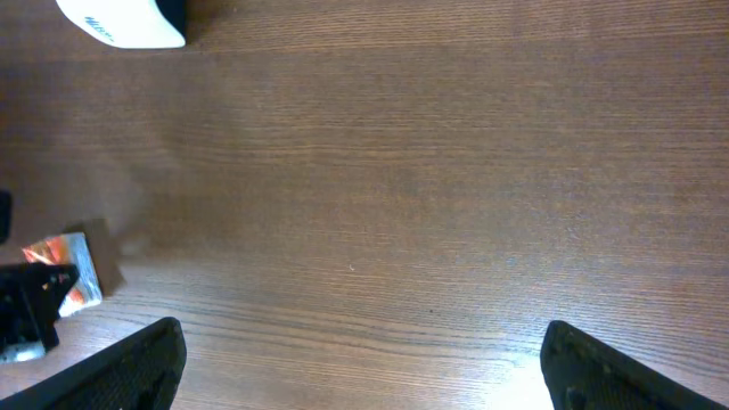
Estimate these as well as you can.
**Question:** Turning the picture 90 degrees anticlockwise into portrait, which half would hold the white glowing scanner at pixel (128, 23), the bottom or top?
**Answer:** bottom

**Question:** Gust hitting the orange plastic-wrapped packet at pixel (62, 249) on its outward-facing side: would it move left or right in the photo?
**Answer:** right

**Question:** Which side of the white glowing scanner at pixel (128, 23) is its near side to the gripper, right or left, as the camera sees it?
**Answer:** right

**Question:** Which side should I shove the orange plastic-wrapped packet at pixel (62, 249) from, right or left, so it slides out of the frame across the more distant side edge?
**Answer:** left

